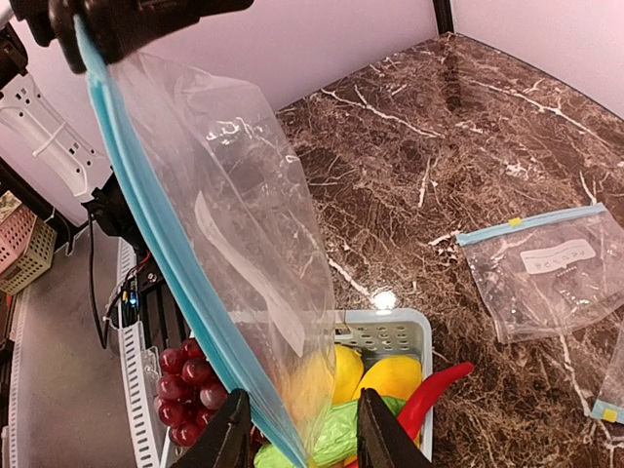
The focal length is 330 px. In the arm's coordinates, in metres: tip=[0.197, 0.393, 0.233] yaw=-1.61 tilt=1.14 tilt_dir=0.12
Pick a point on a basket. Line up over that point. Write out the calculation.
Basket: pixel (382, 333)
Spot straight below the gripper: (383, 436)
Gap right in the image ≈ 0.013 m
Gap up in the image ≈ 0.079 m
Image right, in the arm's axes = (cos(yaw), sin(yaw)) = (cos(-1.61), sin(-1.61)) = (-0.039, -0.999)
Image up, in the arm's axes = (-sin(yaw), cos(yaw)) = (0.999, -0.039)
Move = gap right × image right + gap up × image up = 0.013 × (-0.039, -0.999) + 0.079 × (0.999, -0.039) = (0.078, -0.016) m
New position = tip + move = (0.197, 0.393) + (0.078, -0.016) = (0.275, 0.377) m
Distance to move = √(0.078² + (-0.016)²) = 0.080 m
Already lined up (within 0.02 m)? 0.080 ≥ 0.02, so no
